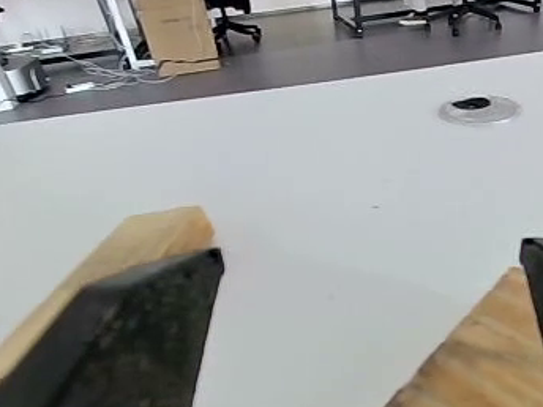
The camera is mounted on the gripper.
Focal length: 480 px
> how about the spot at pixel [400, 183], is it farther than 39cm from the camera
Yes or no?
No
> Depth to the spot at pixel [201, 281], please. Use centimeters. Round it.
9cm
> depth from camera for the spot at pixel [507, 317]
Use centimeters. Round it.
15cm
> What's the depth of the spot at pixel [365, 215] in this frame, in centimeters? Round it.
24cm
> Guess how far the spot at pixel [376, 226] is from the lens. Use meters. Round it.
0.23m
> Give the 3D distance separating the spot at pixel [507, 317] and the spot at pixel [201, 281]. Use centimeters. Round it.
11cm
